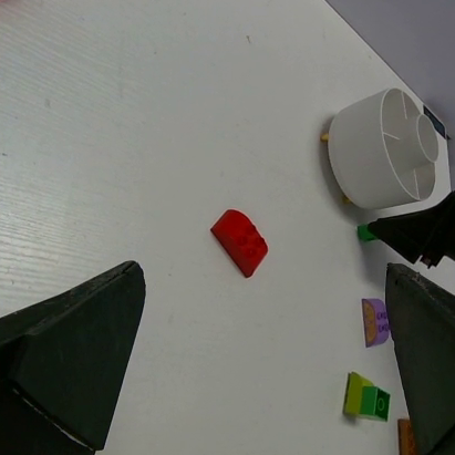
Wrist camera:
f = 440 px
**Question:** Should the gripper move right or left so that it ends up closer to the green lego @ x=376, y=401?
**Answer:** right

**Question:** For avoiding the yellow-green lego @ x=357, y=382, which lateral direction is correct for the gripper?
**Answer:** left

